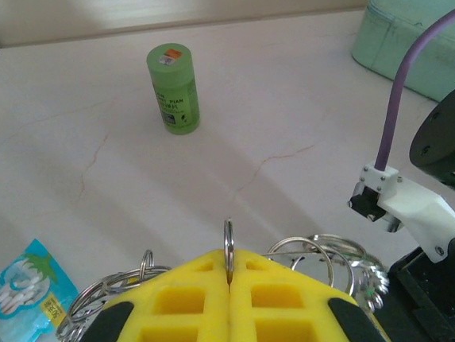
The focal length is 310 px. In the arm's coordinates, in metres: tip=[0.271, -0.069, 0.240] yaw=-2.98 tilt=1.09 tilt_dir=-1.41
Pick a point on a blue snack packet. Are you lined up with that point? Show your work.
Blue snack packet: pixel (23, 290)
Spot straight below the gripper: below the picture
Gap right in the picture ≈ -0.194 m
Gap up in the picture ≈ 0.042 m
Picture right, in the arm's axes = (cos(yaw), sin(yaw)) = (cos(-2.98), sin(-2.98)) = (-0.987, -0.161)
Picture up, in the arm's axes = (-sin(yaw), cos(yaw)) = (0.161, -0.987)
Move = gap right × picture right + gap up × picture up = -0.194 × (-0.987, -0.161) + 0.042 × (0.161, -0.987) = (0.198, -0.010) m
New position = tip + move = (0.271, -0.069) + (0.198, -0.010) = (0.469, -0.079) m
Distance to move = √(0.198² + (-0.010)²) = 0.198 m
Lined up (within 0.02 m)? 0.198 ≥ 0.02, so no
